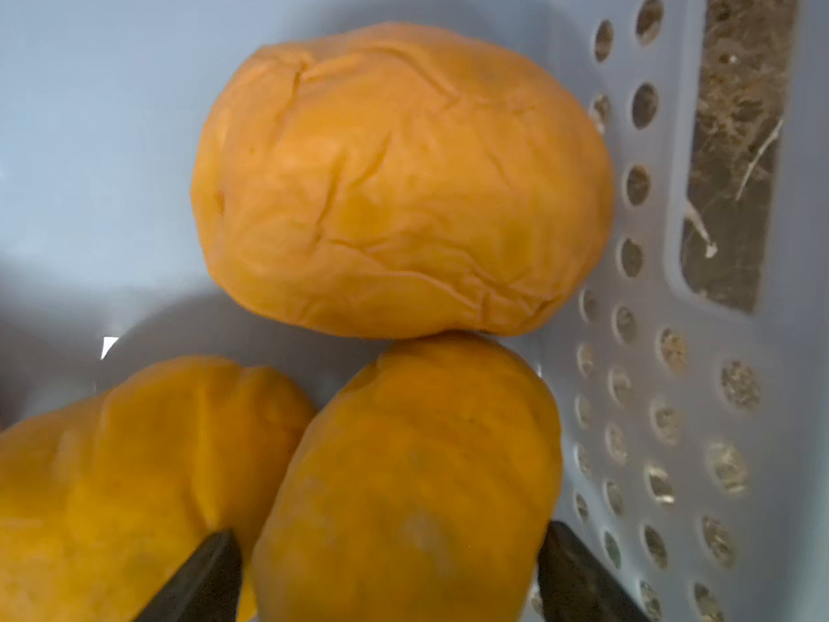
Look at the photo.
At full length, the wrinkly orange potato at (400, 192) measures close to 85 millimetres.
In camera coordinates, the wrinkly orange potato at (400, 192) has a depth of 81 millimetres.
